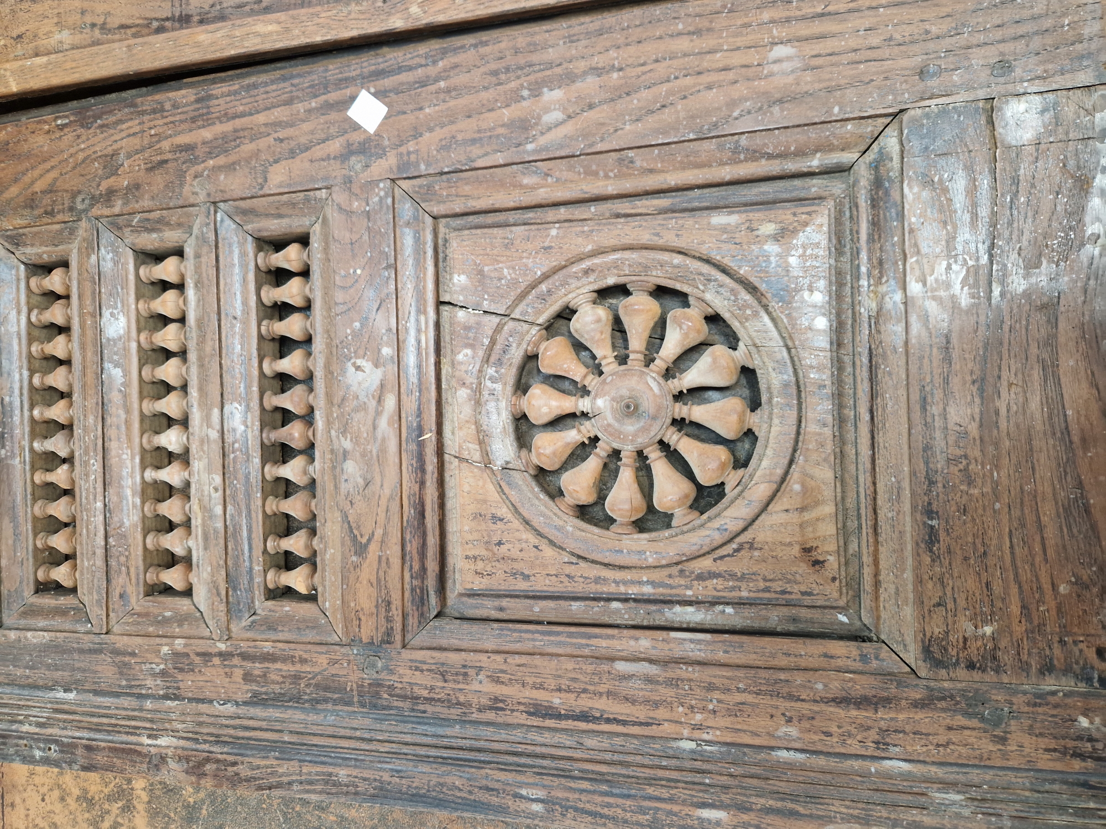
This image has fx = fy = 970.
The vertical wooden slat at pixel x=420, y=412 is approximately 2.5 cm in width.
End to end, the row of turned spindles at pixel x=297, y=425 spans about 25.0 cm.
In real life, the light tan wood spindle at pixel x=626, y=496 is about 5.5 cm long.
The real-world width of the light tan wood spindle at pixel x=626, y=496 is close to 2.4 cm.
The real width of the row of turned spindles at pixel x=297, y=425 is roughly 4.2 cm.
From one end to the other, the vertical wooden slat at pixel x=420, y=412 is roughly 29.6 cm.
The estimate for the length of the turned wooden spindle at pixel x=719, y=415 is 5.4 cm.
